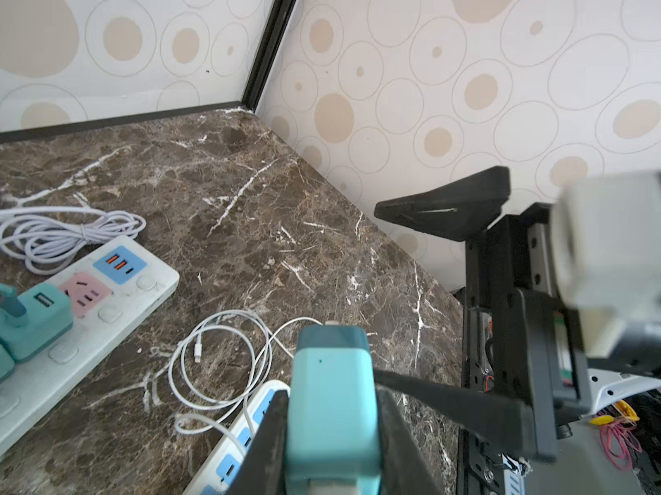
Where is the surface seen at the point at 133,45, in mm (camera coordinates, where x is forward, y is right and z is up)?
(425, -303, 290)

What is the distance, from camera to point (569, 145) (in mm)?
519

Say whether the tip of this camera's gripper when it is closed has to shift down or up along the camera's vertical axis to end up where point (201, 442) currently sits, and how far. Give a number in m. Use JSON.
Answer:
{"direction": "down", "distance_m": 0.125}

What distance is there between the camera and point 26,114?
0.367m

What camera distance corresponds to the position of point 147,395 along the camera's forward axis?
264 mm

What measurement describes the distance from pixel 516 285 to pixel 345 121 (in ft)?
1.956

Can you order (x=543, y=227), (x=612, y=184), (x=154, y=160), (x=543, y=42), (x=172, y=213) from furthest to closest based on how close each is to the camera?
(x=543, y=42)
(x=154, y=160)
(x=172, y=213)
(x=543, y=227)
(x=612, y=184)

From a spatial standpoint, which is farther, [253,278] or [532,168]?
[532,168]

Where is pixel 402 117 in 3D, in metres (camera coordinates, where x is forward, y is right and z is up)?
(0.613, 0.159, 0.270)

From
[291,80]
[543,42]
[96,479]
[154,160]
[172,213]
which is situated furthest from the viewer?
[291,80]

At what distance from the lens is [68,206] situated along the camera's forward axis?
32.5 cm

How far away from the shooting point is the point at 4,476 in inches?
7.74

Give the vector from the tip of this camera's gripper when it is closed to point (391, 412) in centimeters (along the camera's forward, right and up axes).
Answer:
(-1.6, 1.7, 0.6)

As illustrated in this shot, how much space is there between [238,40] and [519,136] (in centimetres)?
60.4

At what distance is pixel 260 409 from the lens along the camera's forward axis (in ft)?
0.926

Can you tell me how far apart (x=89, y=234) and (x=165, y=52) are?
344 millimetres

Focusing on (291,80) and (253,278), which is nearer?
(253,278)

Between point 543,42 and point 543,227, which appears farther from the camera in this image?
point 543,42

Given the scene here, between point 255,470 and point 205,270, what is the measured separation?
13.55 inches

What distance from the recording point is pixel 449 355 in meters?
0.536

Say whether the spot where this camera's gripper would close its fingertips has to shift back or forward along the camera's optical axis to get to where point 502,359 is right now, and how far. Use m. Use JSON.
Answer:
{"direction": "forward", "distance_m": 0.054}

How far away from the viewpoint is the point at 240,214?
18.09 inches

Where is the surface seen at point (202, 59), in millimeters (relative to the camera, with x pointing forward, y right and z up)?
(543, -252, 345)

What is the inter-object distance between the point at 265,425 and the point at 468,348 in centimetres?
60.4

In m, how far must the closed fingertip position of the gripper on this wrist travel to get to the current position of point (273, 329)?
0.292

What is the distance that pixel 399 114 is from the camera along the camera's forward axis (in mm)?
614

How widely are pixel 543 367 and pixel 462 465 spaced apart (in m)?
0.380
